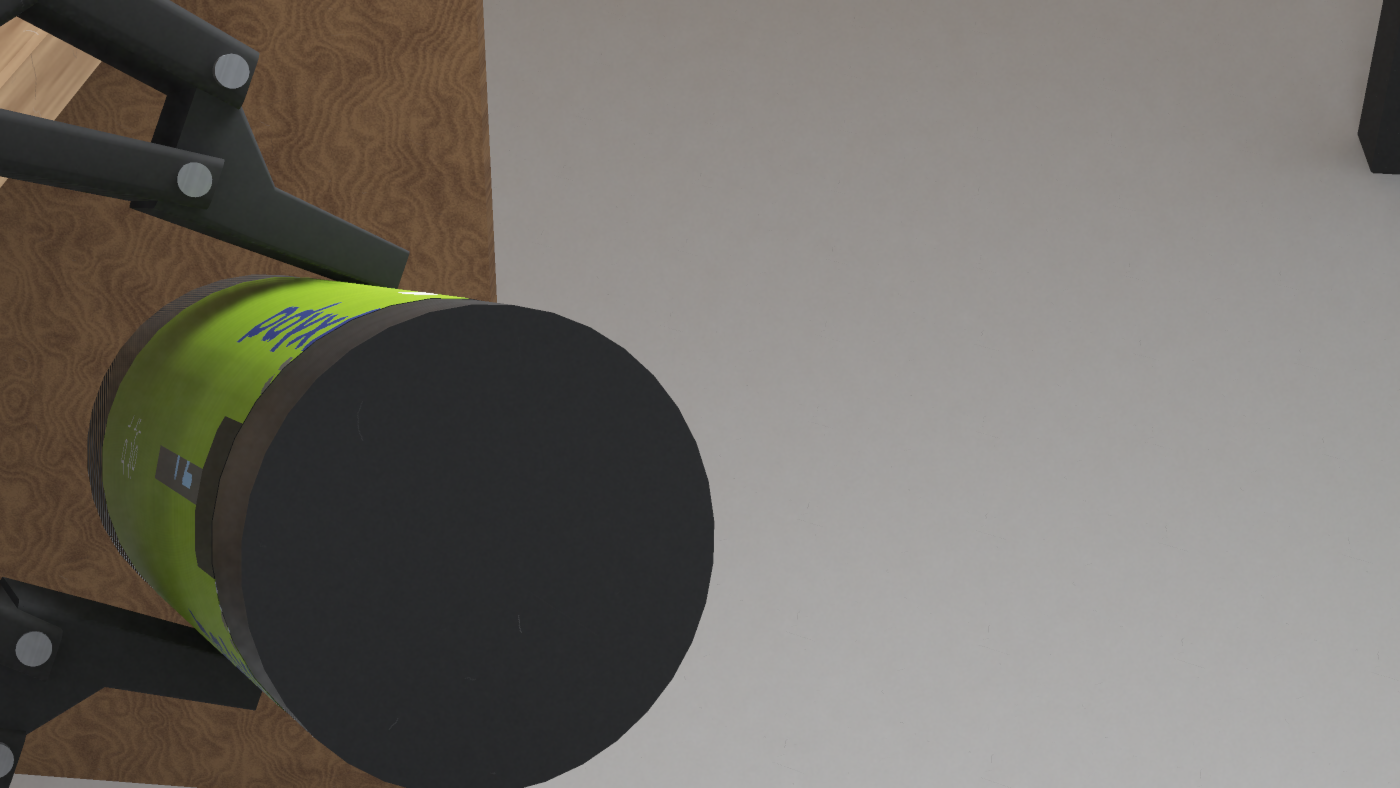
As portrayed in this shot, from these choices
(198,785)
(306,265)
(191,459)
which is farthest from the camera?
(198,785)

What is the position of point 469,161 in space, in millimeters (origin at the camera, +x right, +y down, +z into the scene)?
(-142, -143, 1335)

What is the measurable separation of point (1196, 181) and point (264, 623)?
238.3 cm

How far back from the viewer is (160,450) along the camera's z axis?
27.0cm

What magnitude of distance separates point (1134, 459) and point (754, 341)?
1.337 ft

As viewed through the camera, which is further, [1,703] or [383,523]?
[1,703]

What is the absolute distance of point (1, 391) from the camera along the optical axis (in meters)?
1.464

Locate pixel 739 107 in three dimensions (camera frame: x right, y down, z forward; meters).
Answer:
(0.049, -0.352, 2.665)

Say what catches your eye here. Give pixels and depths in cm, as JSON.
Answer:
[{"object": "bottle", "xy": [411, 518], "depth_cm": 23.1}]

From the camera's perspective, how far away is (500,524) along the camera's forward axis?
23.5 centimetres

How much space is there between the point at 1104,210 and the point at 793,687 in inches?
35.80

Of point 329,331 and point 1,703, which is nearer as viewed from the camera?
point 329,331

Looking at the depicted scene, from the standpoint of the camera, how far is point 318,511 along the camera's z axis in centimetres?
22.7

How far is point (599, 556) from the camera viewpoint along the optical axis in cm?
24.0

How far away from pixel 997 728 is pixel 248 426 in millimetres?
1527

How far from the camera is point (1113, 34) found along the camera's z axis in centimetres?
286.5

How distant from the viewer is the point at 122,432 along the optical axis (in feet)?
0.970

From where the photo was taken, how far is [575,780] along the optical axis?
1.658 meters
